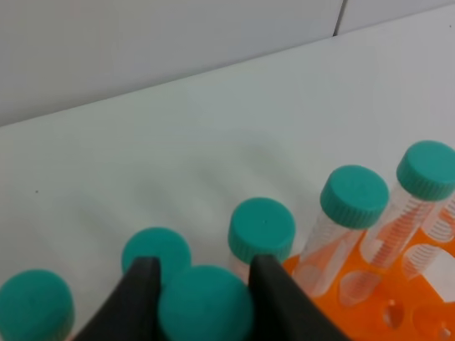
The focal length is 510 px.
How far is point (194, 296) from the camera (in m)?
0.10
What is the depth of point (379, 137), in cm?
37.7
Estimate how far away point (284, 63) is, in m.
0.43
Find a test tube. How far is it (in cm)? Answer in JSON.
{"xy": [206, 315], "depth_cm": 10.2}
